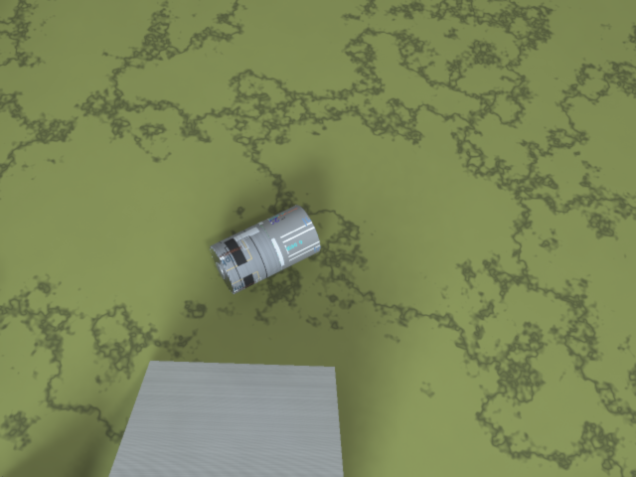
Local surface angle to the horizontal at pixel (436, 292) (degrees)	0
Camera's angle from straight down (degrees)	26
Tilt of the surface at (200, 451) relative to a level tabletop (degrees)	42
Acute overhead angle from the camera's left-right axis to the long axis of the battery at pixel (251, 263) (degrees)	30
